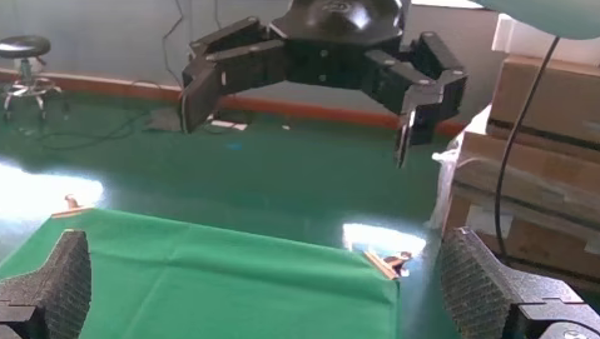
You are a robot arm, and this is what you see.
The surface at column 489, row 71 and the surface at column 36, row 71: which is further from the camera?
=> The surface at column 36, row 71, by depth.
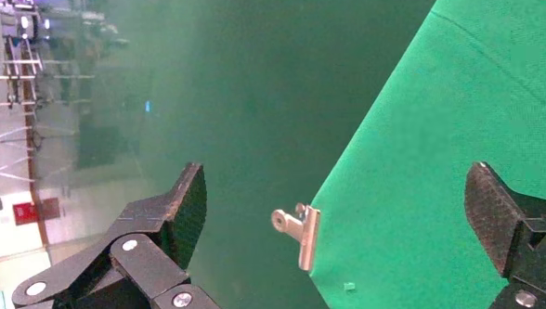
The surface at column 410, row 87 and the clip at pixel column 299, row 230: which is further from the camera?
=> The clip at pixel column 299, row 230, by depth.
